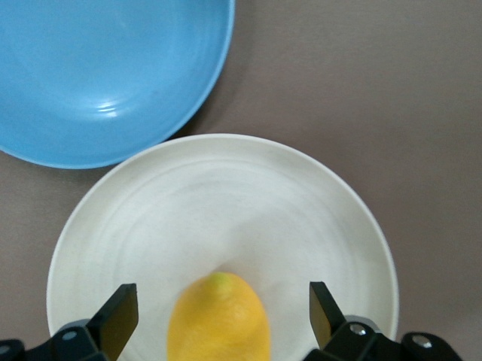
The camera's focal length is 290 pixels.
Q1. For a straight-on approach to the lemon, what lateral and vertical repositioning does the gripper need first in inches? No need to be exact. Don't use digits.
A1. zero inches to the left, one inch down

